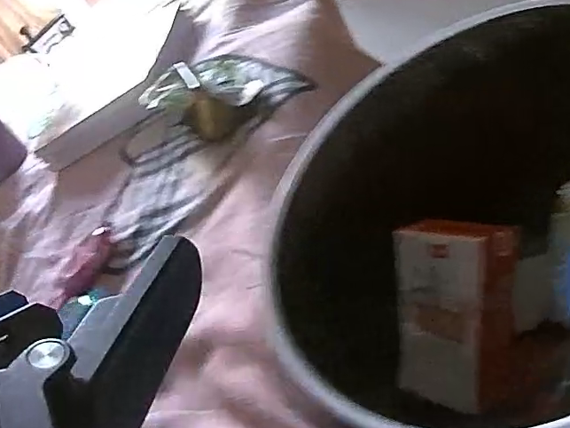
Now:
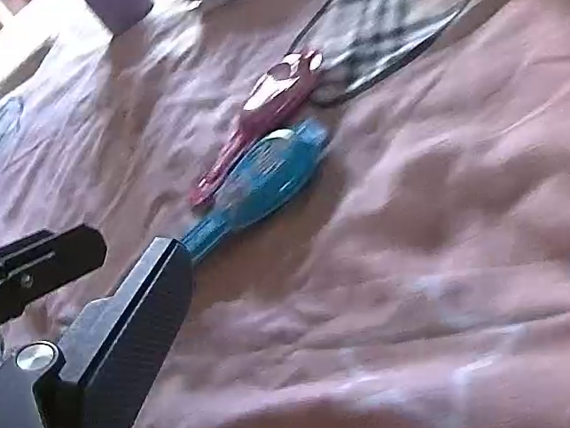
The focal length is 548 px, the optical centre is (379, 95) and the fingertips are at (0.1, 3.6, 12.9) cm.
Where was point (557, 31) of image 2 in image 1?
[248, 224]
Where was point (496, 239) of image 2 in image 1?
[190, 390]
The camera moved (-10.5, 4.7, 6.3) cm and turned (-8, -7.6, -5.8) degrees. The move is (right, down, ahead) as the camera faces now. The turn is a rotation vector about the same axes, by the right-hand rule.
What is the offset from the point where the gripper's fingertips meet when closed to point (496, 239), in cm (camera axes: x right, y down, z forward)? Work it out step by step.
Same point in image 1: (190, 390)
Lens distortion: too large to triangulate
Depth by eye ≈ 16.9 cm
Right of the camera ≈ 3.8 cm
Down from the camera ≈ 4.6 cm
From the fingertips = (right, down, depth) − fingertips = (3.8, 4.6, 16.9) − (0.1, 3.6, 12.9) = (3.7, 1.0, 4.0) cm
Would the fingertips close on that exact spot? no
